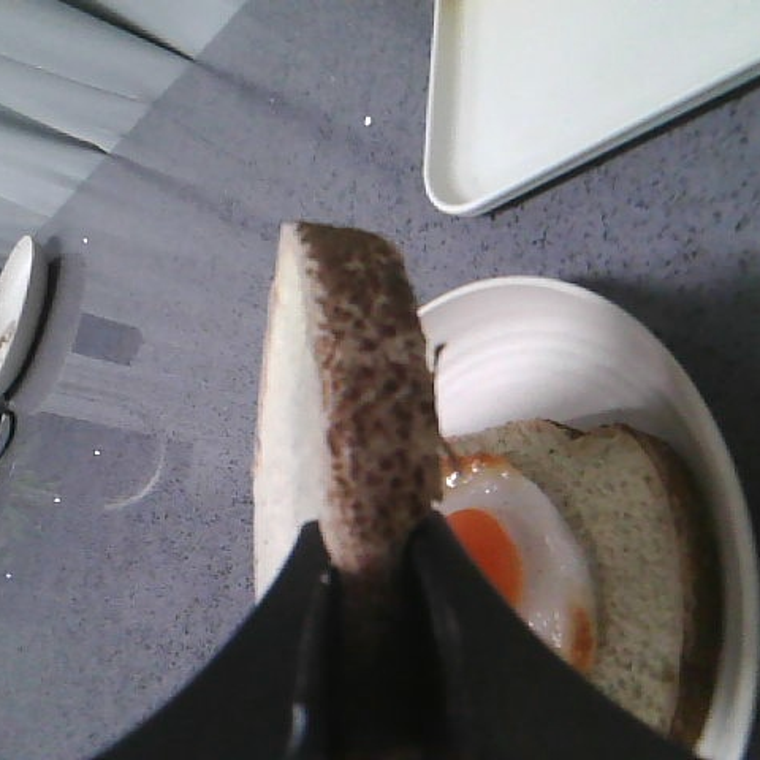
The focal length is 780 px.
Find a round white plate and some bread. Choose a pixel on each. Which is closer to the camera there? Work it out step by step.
Round white plate: pixel (10, 320), depth: about 96.0 cm
Bread: pixel (615, 482), depth: about 20.6 cm
Comparison: 20.6 < 96.0
Answer: bread
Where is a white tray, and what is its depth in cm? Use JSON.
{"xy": [540, 83], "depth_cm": 30.6}
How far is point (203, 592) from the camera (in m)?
0.408
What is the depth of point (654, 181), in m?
0.251
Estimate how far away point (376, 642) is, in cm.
10.0
